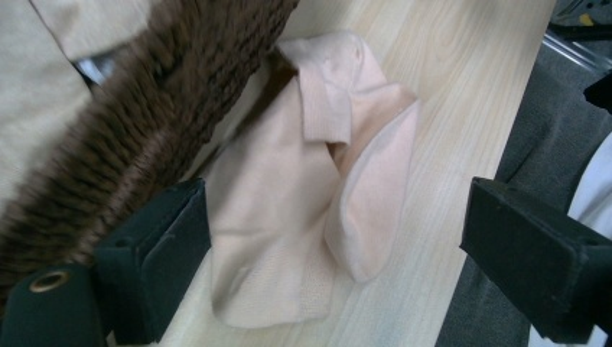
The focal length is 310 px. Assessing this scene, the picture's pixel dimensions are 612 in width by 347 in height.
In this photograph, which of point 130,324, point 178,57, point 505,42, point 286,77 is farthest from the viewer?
point 505,42

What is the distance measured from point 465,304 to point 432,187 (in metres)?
0.136

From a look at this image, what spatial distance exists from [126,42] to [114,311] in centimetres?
14.3

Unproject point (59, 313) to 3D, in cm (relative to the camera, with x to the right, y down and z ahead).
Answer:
(-4.0, 2.2, 5.0)

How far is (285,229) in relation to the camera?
0.601 feet

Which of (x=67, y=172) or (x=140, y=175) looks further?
(x=140, y=175)

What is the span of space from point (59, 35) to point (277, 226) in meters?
0.149

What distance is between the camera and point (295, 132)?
0.595 ft

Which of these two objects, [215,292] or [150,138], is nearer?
[150,138]

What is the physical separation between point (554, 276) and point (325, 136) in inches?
5.15

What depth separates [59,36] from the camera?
0.156m

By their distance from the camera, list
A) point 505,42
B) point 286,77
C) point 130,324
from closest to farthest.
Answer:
point 130,324 < point 286,77 < point 505,42

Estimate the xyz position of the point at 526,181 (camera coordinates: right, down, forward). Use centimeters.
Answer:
(21.9, 0.8, 30.9)

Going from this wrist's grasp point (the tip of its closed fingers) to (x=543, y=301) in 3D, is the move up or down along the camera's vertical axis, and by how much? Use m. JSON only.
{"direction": "down", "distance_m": 0.021}

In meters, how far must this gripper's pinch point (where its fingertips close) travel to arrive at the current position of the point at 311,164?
0.074

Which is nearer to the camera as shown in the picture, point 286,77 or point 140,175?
point 140,175

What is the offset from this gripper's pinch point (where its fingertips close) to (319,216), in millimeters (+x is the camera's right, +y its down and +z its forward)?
(-1, 18, 75)

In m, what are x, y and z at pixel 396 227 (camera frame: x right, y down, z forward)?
(0.052, 0.031, 0.180)

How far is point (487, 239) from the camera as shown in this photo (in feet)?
0.286

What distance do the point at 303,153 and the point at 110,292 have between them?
134 mm

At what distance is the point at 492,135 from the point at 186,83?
212 mm

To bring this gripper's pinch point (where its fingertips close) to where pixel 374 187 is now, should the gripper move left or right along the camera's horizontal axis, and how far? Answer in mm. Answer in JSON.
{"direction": "right", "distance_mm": 28}

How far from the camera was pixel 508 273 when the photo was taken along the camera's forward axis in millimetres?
79

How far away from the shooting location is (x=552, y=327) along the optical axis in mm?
66

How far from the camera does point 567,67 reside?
114.1 cm

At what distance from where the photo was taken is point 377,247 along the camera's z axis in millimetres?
175

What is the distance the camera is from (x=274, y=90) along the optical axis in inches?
7.71
